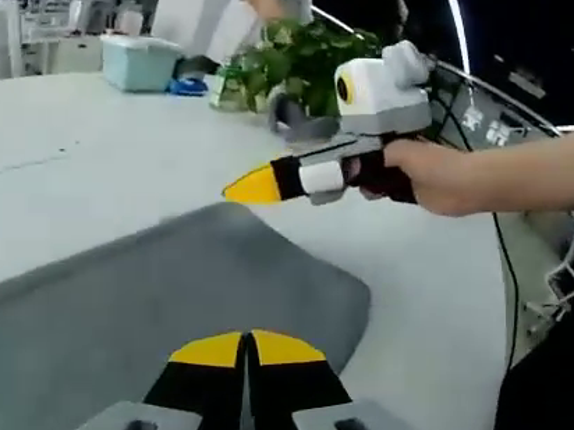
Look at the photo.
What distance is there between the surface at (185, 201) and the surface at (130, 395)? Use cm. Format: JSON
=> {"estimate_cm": 22.4}
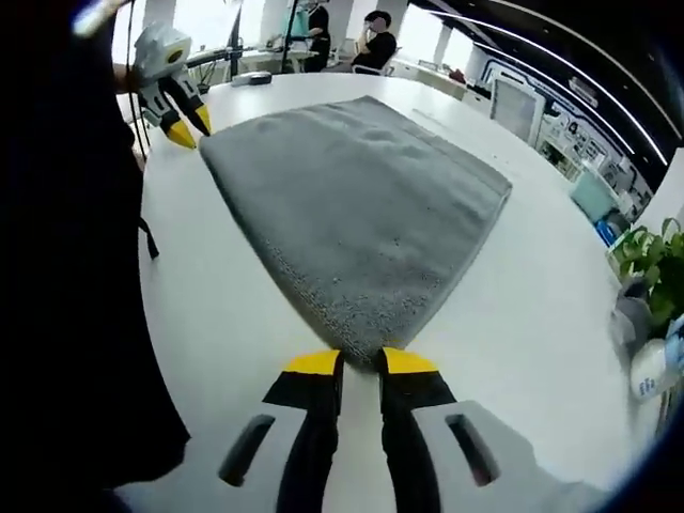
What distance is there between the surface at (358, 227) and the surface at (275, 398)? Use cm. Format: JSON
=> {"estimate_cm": 13.9}
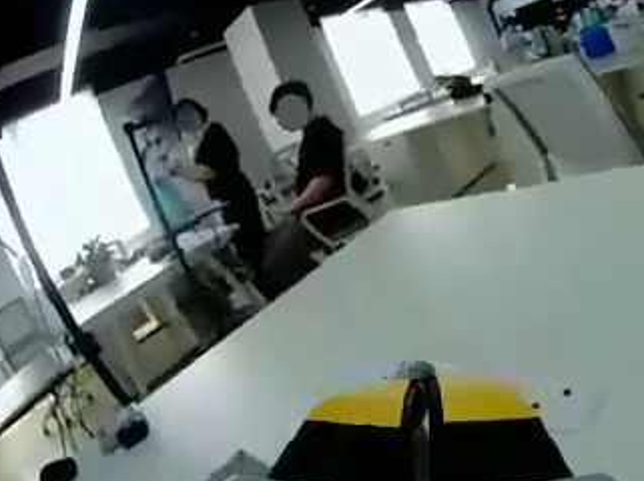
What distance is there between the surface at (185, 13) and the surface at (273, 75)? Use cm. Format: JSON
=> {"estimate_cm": 120.7}
